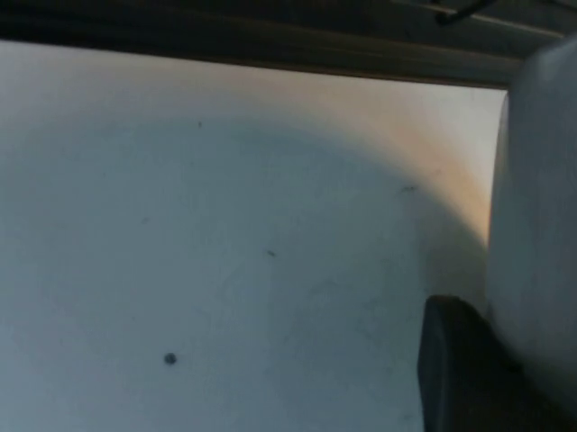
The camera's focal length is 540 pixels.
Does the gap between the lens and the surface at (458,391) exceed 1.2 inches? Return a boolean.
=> true
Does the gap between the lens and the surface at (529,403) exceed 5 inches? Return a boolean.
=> false
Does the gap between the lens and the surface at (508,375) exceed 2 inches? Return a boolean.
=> true
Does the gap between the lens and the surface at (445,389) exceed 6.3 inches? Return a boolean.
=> false
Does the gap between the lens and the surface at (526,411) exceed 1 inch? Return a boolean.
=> true
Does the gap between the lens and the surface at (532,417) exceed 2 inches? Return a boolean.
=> true
